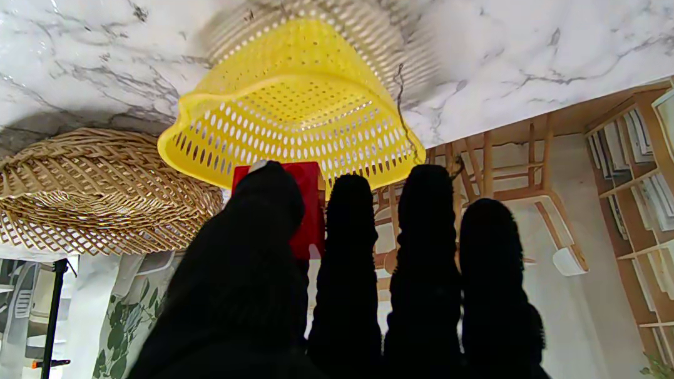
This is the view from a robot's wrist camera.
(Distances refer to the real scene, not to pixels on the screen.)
the point at <87, 39> ↔ the point at <654, 368> distance ... 77.7 centimetres.
the point at <12, 254> ↔ the point at <278, 33> distance ... 99.4 centimetres.
the point at <207, 166> ↔ the point at <149, 182> distance ... 7.8 centimetres.
the point at <149, 182> to the point at <278, 33> depth separation ... 10.6 centimetres.
the point at <654, 368> distance to camera ... 48.3 centimetres.
